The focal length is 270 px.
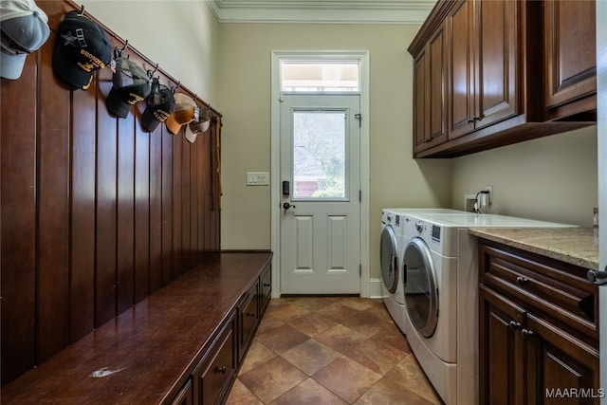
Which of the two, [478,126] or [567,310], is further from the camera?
[478,126]

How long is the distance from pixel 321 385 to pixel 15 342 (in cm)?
126

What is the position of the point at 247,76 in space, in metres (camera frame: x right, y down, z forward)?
(-0.55, -1.24, 2.60)

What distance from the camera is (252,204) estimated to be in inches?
103

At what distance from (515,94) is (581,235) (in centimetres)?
68

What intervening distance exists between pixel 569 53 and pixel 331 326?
78.3 inches

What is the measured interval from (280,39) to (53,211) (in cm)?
243

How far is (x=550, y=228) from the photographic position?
1240mm

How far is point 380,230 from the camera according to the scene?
2605mm

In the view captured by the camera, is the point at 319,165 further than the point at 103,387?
Yes

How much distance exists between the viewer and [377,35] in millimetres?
2574

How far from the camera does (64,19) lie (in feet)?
3.05

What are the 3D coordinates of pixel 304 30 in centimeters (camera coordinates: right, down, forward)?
(1, -167, 259)

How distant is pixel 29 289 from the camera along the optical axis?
0.83 meters

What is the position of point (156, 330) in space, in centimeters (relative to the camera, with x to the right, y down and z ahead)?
(-59, 52, 107)

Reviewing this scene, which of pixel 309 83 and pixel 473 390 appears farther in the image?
pixel 309 83

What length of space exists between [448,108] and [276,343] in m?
2.03

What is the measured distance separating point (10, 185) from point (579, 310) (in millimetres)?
1662

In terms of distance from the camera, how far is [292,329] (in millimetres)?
1969

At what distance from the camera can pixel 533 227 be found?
4.15 ft

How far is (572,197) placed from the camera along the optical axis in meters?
1.40

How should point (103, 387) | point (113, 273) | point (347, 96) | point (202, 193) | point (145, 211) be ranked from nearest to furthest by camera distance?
point (103, 387) → point (113, 273) → point (145, 211) → point (202, 193) → point (347, 96)

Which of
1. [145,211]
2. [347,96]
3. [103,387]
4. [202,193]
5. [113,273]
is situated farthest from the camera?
[347,96]
